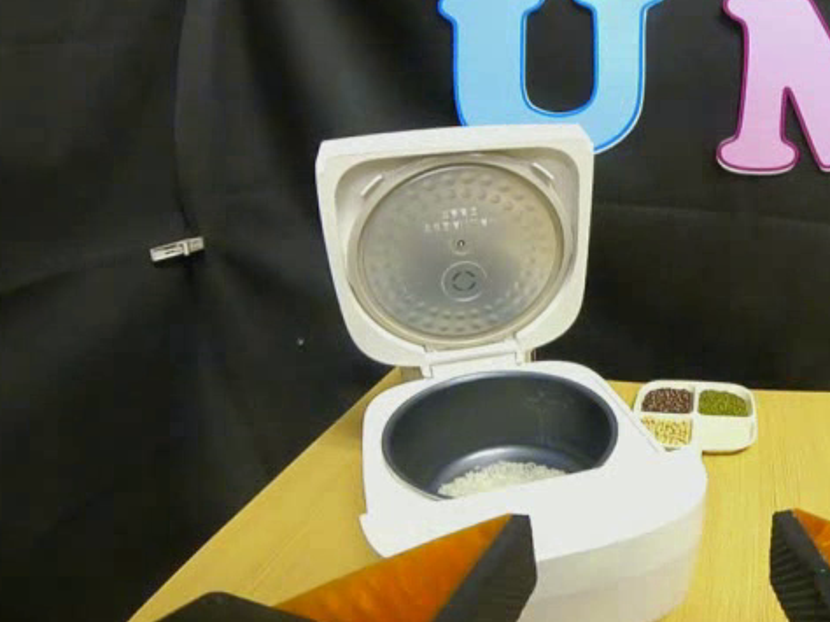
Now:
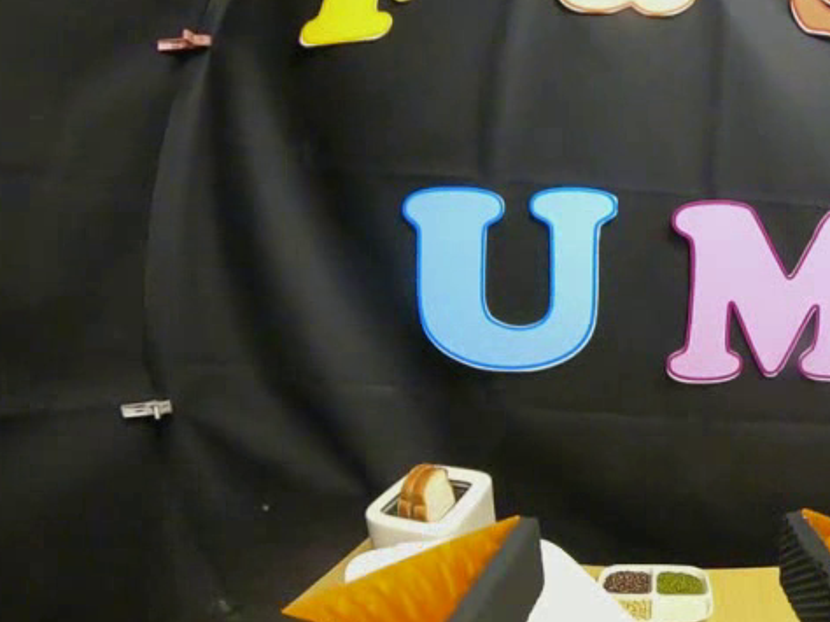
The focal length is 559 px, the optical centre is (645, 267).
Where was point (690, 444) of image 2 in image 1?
[741, 243]
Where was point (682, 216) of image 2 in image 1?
[734, 0]
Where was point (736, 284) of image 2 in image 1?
[792, 70]
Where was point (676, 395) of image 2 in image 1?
[727, 186]
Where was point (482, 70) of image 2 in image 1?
out of view
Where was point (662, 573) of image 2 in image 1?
[705, 391]
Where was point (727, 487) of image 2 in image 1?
[779, 296]
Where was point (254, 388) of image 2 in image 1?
[288, 211]
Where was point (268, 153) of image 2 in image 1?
out of view
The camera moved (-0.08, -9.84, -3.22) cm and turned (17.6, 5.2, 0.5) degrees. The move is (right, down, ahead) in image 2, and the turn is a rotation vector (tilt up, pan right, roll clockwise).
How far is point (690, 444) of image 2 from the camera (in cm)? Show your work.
In image 1: (741, 243)
Lens distortion: too large to triangulate
Depth by eye ~ 80.7 cm
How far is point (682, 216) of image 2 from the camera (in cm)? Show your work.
In image 1: (734, 0)
Lens distortion: too large to triangulate
Depth by eye ~ 81.5 cm
